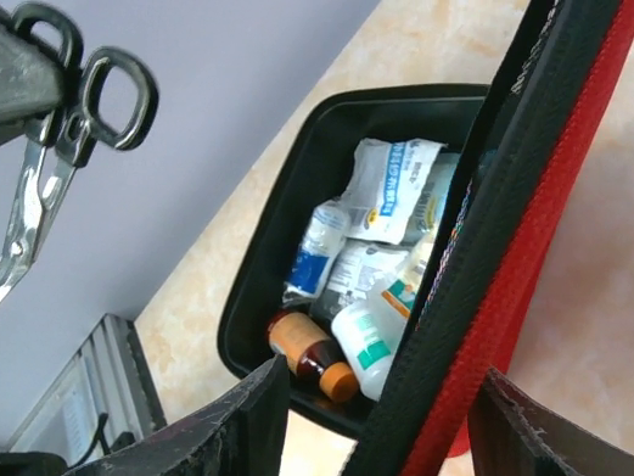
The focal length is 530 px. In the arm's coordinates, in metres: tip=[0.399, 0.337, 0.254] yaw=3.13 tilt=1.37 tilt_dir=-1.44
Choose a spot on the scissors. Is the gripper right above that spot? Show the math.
Scissors: pixel (69, 130)
Where the gripper would land: (586, 470)
Error right in the image ≈ -0.100 m
Error up in the image ≈ 0.093 m
Image right, in the arm's axes = (cos(yaw), sin(yaw)) = (cos(3.13), sin(3.13)) = (-1.000, 0.012)
Image up, in the arm's axes = (-sin(yaw), cos(yaw)) = (-0.012, -1.000)
Move = error right · image right + error up · image up = -0.100 · (-1.000, 0.012) + 0.093 · (-0.012, -1.000) = (0.099, -0.094) m
New position = tip + move = (0.399, 0.337) + (0.099, -0.094) = (0.498, 0.243) m
Distance to move = √(0.099² + (-0.094)²) = 0.137 m
Lined up (within 0.02 m)? 0.137 ≥ 0.02, so no
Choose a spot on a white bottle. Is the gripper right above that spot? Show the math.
White bottle: pixel (353, 328)
Where the gripper would land: (586, 470)
Error right in the image ≈ -0.145 m
Error up in the image ≈ 0.109 m
Image right, in the arm's axes = (cos(yaw), sin(yaw)) = (cos(3.13), sin(3.13)) = (-1.000, 0.012)
Image up, in the arm's axes = (-sin(yaw), cos(yaw)) = (-0.012, -1.000)
Move = error right · image right + error up · image up = -0.145 · (-1.000, 0.012) + 0.109 · (-0.012, -1.000) = (0.144, -0.111) m
New position = tip + move = (0.399, 0.337) + (0.144, -0.111) = (0.543, 0.226) m
Distance to move = √(0.144² + (-0.111)²) = 0.182 m
Lined up (within 0.02 m)? 0.182 ≥ 0.02, so no
